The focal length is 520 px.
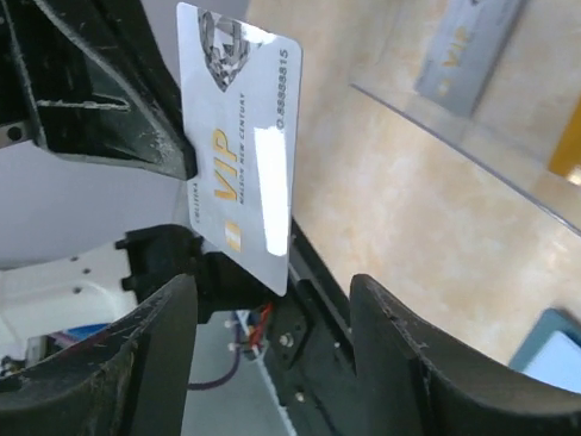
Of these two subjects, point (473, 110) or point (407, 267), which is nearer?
point (473, 110)

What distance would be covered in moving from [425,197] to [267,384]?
295 mm

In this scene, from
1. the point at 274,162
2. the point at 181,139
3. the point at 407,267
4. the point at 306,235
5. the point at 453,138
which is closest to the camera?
the point at 274,162

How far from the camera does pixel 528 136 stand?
0.970 ft

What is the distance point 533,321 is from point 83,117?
25.8 centimetres

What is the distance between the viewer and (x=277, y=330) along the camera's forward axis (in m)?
0.528

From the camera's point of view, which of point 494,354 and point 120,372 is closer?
point 120,372

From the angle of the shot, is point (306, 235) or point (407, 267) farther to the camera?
point (306, 235)

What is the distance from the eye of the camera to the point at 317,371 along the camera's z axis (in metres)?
0.472

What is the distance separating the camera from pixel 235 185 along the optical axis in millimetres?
170

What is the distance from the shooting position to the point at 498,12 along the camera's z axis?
315mm

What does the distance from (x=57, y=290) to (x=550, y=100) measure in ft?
1.320

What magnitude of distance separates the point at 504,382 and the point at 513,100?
268 millimetres

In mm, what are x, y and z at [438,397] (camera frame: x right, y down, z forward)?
(20, 24, 68)

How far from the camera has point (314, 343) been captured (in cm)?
47.8

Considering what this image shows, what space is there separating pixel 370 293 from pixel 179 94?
0.356ft

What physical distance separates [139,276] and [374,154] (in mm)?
235

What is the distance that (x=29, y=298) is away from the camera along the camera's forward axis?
43.7 centimetres

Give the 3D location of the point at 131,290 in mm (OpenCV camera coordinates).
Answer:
(-141, 64, 457)

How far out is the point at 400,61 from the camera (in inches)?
15.36

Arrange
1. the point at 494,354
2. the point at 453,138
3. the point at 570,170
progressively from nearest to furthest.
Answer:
the point at 570,170
the point at 494,354
the point at 453,138

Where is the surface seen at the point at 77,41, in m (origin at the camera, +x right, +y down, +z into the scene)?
(-0.076, -0.064, 0.183)

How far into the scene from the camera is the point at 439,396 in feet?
0.227
